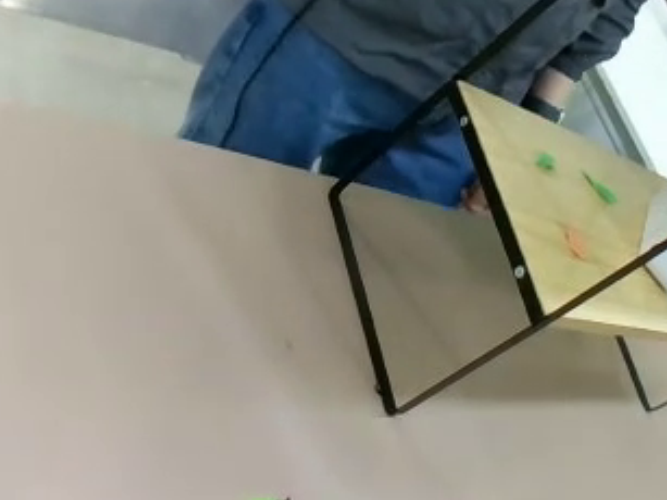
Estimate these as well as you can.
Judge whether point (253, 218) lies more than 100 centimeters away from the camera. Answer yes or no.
No.

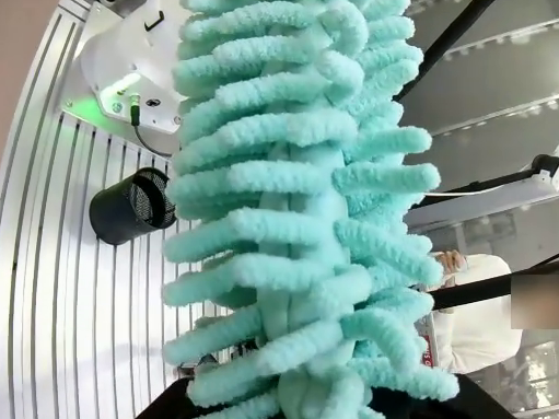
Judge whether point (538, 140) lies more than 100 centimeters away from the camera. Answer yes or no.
Yes.

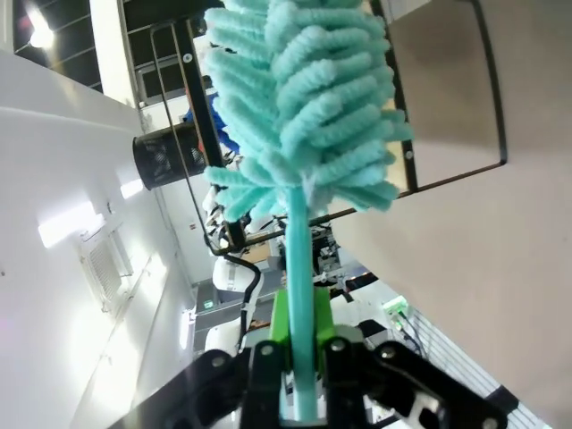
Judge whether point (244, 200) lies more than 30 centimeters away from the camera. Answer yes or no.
No.

